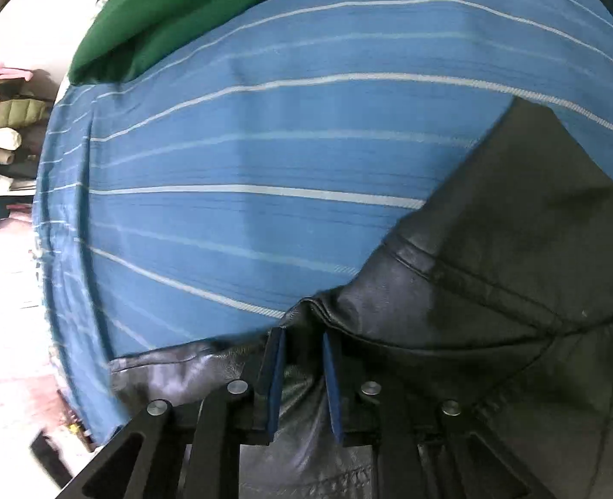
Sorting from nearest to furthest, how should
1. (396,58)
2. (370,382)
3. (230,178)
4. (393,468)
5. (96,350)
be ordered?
(393,468) → (370,382) → (396,58) → (230,178) → (96,350)

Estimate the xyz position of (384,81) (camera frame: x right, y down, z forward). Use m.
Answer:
(0.039, -0.086, 0.111)

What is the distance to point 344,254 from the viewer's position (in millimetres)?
123

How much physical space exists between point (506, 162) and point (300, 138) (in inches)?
3.94

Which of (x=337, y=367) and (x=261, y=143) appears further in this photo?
(x=261, y=143)

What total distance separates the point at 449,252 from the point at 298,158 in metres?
0.086

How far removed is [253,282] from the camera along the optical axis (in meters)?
0.144

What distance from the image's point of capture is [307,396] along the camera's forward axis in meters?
0.113

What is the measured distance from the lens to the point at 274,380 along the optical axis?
8.1 cm

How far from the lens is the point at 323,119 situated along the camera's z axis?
0.410 feet

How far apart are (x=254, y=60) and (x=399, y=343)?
18.5cm

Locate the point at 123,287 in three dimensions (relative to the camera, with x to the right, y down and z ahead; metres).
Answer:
(-0.175, 0.033, 0.208)

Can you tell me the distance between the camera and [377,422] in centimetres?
5.9

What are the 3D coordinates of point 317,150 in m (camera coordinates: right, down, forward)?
(0.005, -0.050, 0.127)

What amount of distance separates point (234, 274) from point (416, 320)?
0.101 metres

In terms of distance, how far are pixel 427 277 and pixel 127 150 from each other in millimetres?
268

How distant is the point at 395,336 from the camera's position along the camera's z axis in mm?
101

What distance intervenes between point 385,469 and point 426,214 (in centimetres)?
9.0

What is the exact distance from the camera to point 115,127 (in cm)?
21.7

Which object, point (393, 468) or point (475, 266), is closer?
point (393, 468)

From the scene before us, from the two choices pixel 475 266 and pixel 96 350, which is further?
pixel 96 350

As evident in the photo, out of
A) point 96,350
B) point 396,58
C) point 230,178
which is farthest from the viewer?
point 96,350

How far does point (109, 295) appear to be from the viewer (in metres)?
0.224
